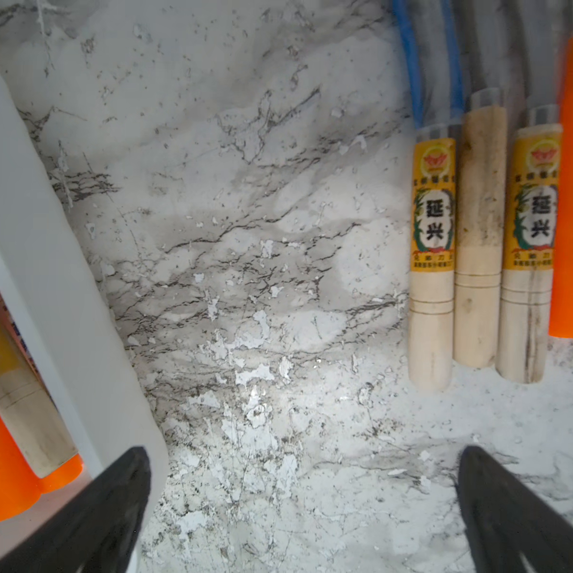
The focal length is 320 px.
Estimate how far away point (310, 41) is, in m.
0.176
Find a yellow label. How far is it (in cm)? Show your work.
Position in the image: (434, 153)
Opposite edges: (412, 204), (454, 205)
Size in the image = √((454 − 412)² + (205 − 204)²) = 42 px
Physical size ≈ 2.1 cm
Distance = focal length × physical size / size in the image = 320 × 2.1 / 42 = 16.0 cm
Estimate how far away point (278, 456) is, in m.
0.230
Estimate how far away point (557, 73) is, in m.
0.164
